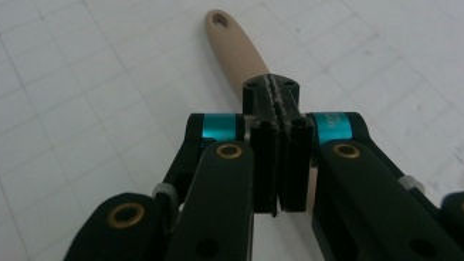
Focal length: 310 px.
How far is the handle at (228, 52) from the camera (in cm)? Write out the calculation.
Physical span ≈ 2.1 cm
Opposite edges: (218, 59), (249, 41)
Span in the image = sqrt((249 - 218)^2 + (59 - 41)^2) = 36 px
Depth = focal length * physical span / span in the image = 310 * 2.1 / 36 = 18.1 cm
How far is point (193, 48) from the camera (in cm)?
17.8
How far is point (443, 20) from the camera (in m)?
0.209
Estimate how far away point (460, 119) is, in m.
0.173
